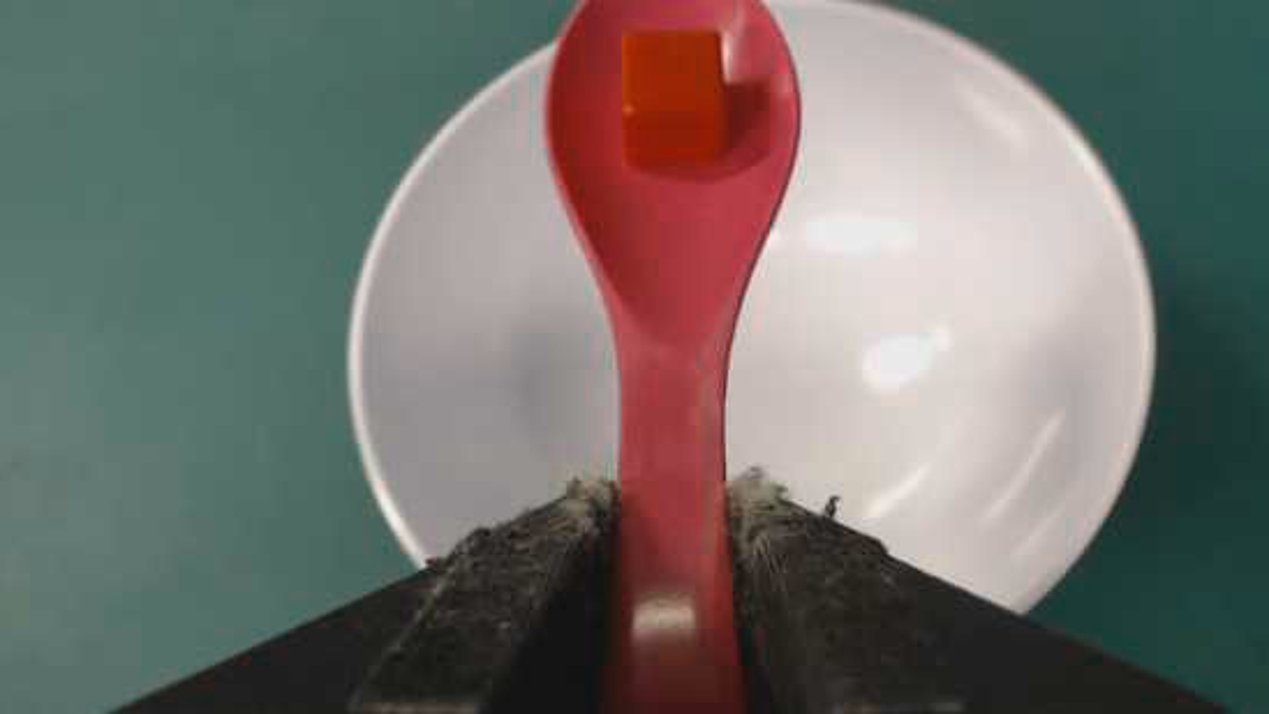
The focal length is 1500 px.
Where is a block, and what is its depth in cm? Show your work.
Location: (671, 93)
Edge pixels: (677, 31), (677, 169)
Apparent size = 169 − 31 = 138 px
Real size ≈ 1.5 cm
Distance from the camera = focal length × real size / apparent size = 1500 × 1.5 / 138 = 16.3 cm
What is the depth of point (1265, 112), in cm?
37.6
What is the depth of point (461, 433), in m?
0.31
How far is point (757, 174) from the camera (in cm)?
17.1
